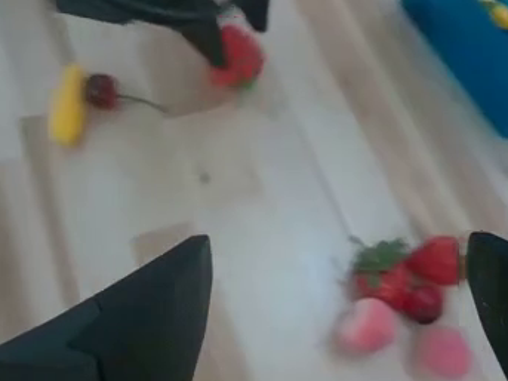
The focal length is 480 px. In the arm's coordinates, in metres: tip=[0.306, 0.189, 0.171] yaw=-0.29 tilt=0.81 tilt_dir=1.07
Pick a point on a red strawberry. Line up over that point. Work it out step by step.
Red strawberry: pixel (433, 261)
Where the gripper would land: (243, 335)
Error right in the image: about 0.115 m
Error up in the image: about 0.045 m
Image right, in the arm's axes = (cos(yaw), sin(yaw)) = (cos(-0.29), sin(-0.29)) = (0.958, -0.286)
Image up, in the arm's axes = (-sin(yaw), cos(yaw)) = (0.286, 0.958)
Move = error right * image right + error up * image up = 0.115 * (0.958, -0.286) + 0.045 * (0.286, 0.958) = (0.123, 0.010) m
New position = tip + move = (0.306, 0.189) + (0.123, 0.010) = (0.429, 0.199) m
Length of the move = sqrt(0.123^2 + 0.010^2) = 0.123 m
Lined up already (within 0.02 m)? 0.123 >= 0.02, so no
